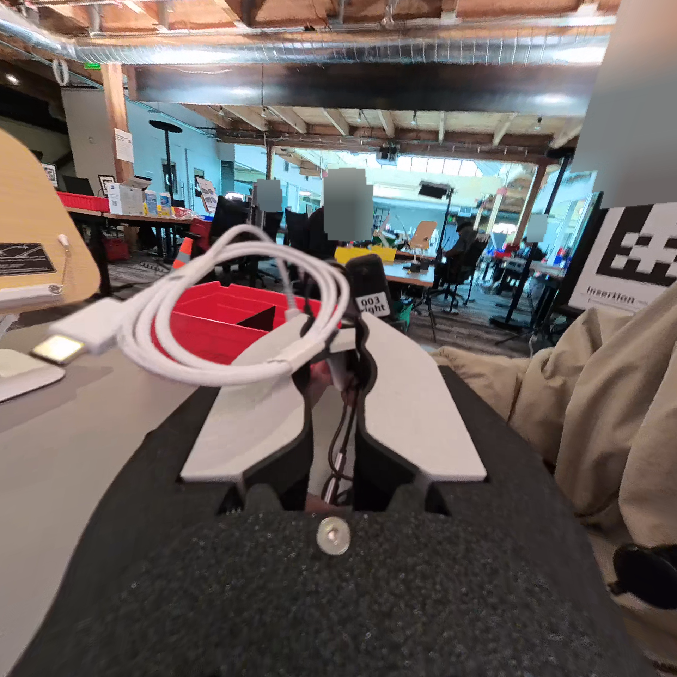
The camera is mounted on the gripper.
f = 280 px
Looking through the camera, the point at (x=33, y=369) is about 40.7 cm away.
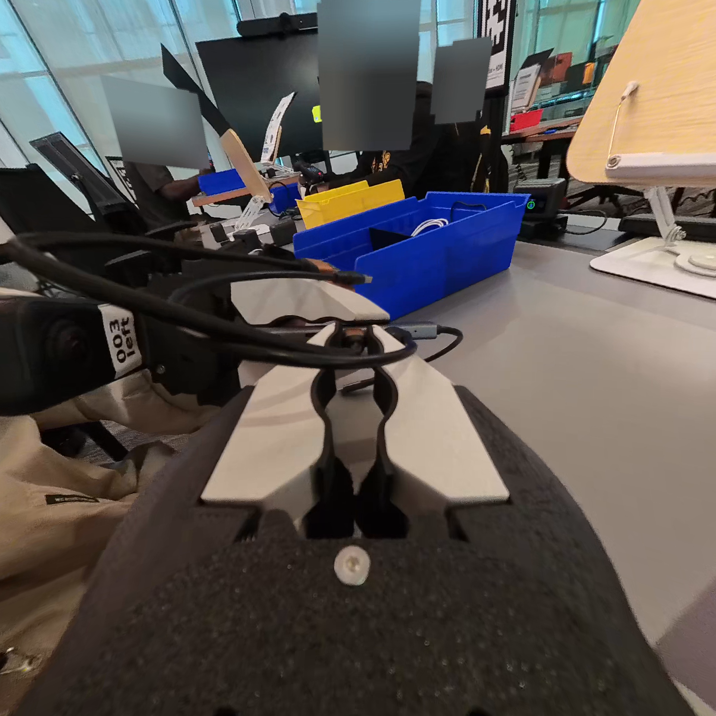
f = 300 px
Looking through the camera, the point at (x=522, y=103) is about 277.6 cm away.
